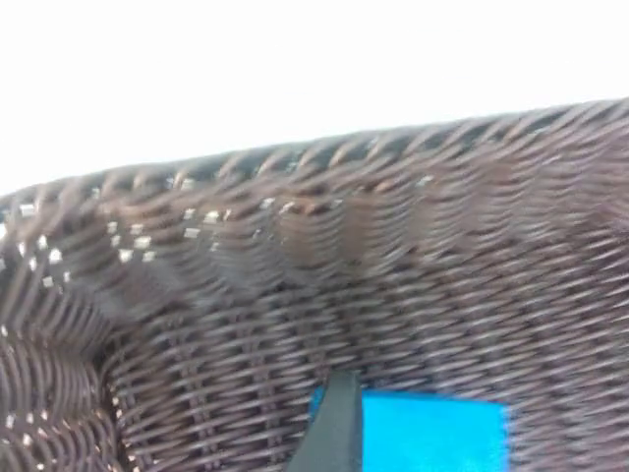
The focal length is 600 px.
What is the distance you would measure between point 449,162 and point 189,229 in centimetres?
8.4

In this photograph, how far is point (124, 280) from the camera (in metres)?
0.20

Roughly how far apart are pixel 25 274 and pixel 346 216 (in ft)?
0.32

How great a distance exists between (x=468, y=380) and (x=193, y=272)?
0.366 feet

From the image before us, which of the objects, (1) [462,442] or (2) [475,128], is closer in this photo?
(1) [462,442]

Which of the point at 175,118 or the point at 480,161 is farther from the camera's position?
the point at 175,118

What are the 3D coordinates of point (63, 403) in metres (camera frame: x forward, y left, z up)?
(0.183, 0.077, -0.047)

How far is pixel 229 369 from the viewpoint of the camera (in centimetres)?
21.7

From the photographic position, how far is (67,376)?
0.617 ft

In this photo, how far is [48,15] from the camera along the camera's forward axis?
0.25 metres

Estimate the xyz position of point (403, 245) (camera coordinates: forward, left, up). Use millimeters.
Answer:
(227, -32, 1)

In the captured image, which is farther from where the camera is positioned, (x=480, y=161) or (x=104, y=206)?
(x=480, y=161)

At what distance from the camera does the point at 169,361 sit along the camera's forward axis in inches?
8.43

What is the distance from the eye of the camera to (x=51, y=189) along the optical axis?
6.50 inches

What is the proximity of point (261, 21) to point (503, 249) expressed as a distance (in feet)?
0.46

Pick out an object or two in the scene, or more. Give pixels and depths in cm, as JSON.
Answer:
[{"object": "blue cube", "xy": [432, 433], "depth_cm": 17.0}]

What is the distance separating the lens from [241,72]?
0.26 m

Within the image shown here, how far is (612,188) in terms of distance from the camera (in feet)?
0.77
